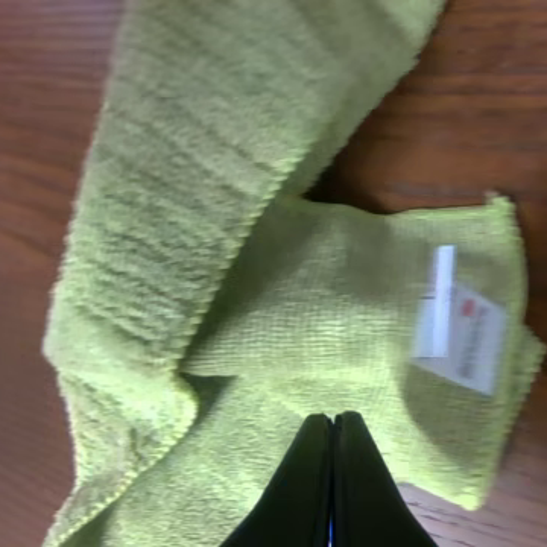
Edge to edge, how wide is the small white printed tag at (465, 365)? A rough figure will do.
roughly 0.02 meters
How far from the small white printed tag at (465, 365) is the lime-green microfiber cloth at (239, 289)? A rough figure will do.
roughly 0.06 meters
